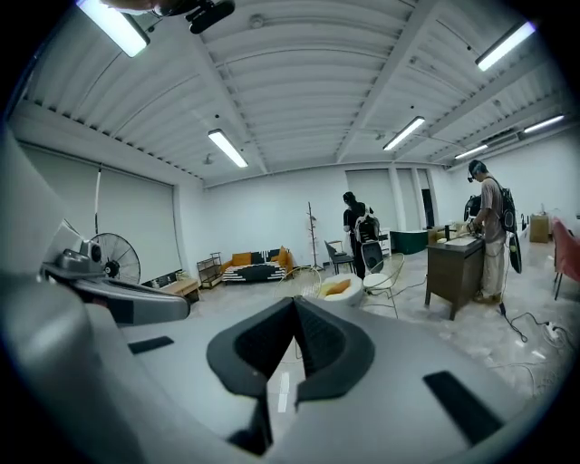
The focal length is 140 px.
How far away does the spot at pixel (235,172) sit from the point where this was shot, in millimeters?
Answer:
3420mm
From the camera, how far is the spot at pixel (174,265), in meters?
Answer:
2.385m
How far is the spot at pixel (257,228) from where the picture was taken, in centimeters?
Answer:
354.2cm
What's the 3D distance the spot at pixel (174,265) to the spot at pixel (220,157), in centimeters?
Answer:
254.5cm
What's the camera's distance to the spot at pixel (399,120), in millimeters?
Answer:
1773mm
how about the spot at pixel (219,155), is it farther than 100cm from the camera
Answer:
yes
